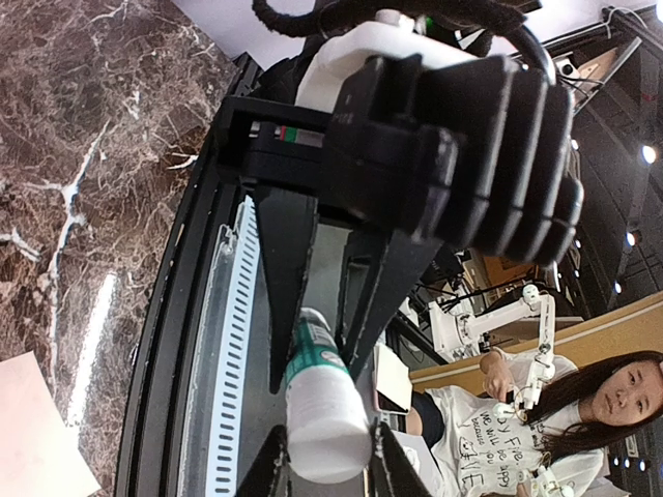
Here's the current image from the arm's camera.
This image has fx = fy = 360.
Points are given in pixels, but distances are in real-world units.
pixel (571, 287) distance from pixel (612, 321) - 3.21m
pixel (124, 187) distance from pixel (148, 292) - 0.11m
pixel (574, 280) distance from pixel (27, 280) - 5.69m
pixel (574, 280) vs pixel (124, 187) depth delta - 4.01m
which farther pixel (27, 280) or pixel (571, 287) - pixel (571, 287)
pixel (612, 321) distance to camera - 1.67m
